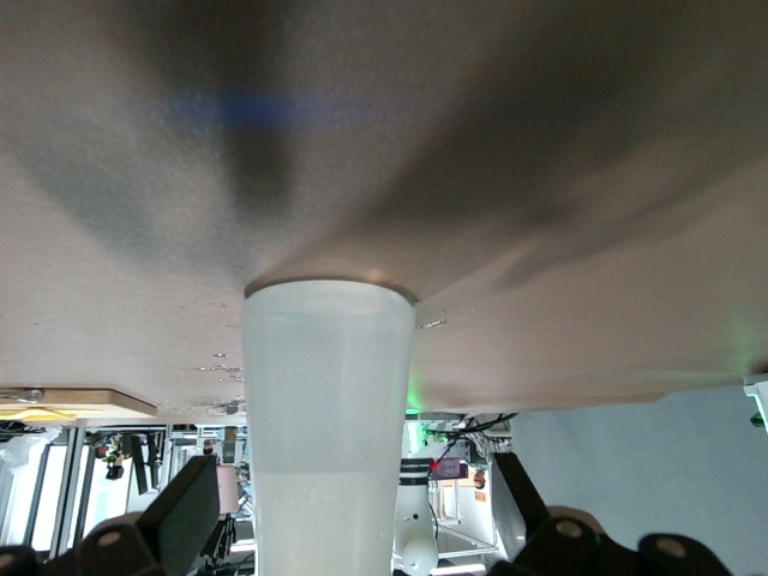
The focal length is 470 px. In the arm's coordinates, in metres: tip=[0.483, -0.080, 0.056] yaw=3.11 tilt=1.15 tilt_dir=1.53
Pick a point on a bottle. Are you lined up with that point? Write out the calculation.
Bottle: at (327, 419)
Where the gripper would land if lowered vertically: (356, 459)
Offset right in the image ~ -0.009 m
Offset up in the image ~ 0.012 m
Image right, in the arm's axes = (cos(yaw), sin(yaw)) = (cos(3.11), sin(3.11)) = (-1.000, 0.032)
Image up, in the arm's axes = (-sin(yaw), cos(yaw)) = (-0.032, -1.000)
Move = offset right * image right + offset up * image up = -0.009 * (-1.000, 0.032) + 0.012 * (-0.032, -1.000) = (0.009, -0.012) m
New position = tip + move = (0.483, -0.080) + (0.009, -0.012) = (0.492, -0.092) m
Distance to move = sqrt(0.009**2 + (-0.012)**2) = 0.015 m
Lined up (within 0.02 m)? 0.015 < 0.02, so yes
